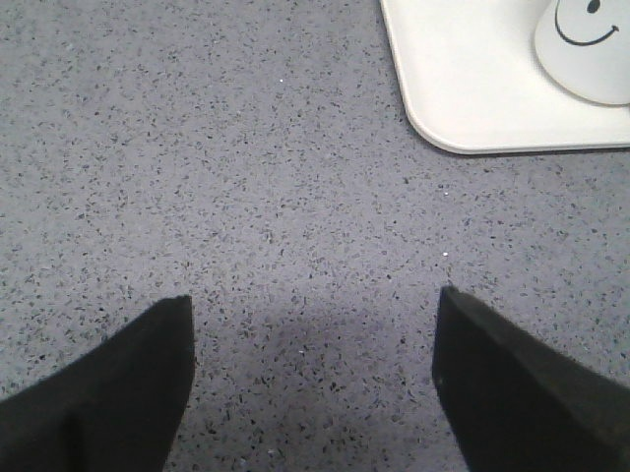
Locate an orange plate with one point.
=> This image doesn't seem to have an orange plate in it.
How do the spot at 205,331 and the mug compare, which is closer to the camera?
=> the spot at 205,331
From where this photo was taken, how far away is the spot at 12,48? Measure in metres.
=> 0.287m
